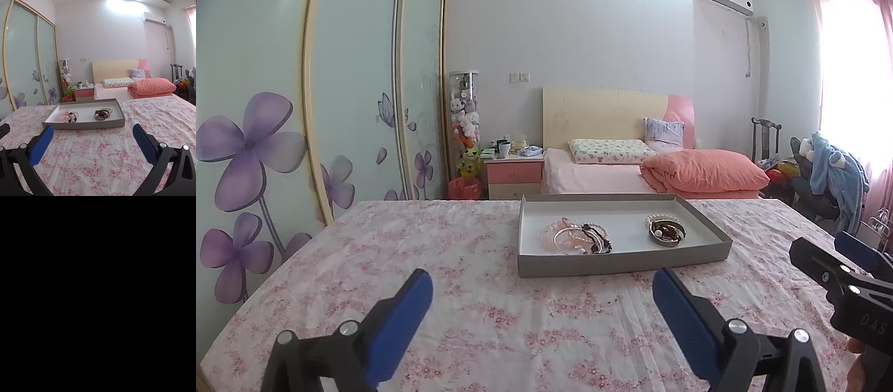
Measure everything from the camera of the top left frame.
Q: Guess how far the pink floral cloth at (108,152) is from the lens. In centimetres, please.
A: 22.5 cm
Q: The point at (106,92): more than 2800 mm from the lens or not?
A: no
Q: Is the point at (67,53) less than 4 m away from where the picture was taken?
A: yes
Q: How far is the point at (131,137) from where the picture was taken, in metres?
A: 0.267 m
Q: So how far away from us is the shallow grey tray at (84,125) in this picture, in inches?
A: 12.6 in
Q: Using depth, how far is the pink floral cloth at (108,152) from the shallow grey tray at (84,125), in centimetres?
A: 13.2 cm
